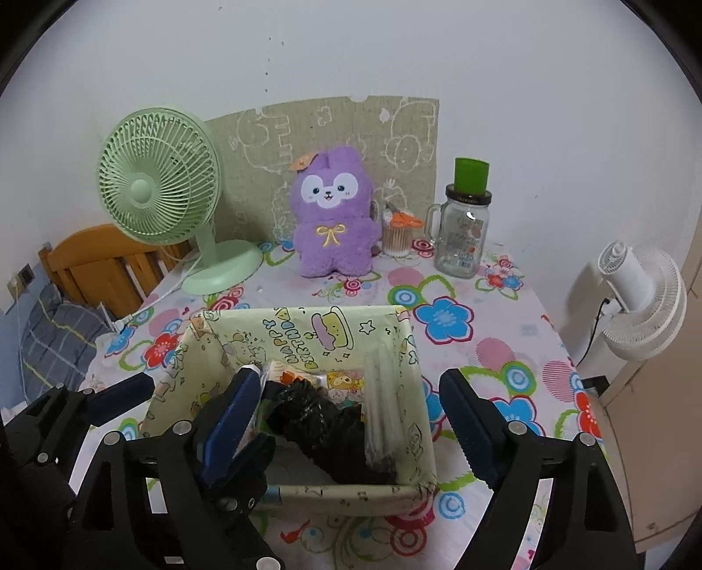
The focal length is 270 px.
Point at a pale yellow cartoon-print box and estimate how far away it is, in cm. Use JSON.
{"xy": [307, 327], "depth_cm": 23.2}
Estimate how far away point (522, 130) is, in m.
0.356
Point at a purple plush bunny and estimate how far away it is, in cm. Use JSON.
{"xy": [334, 219], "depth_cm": 39.2}
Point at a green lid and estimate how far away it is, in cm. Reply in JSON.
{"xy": [471, 176], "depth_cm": 32.1}
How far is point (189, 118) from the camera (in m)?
0.232
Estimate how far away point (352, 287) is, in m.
0.411
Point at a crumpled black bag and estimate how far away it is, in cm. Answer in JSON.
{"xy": [320, 417], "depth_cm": 18.3}
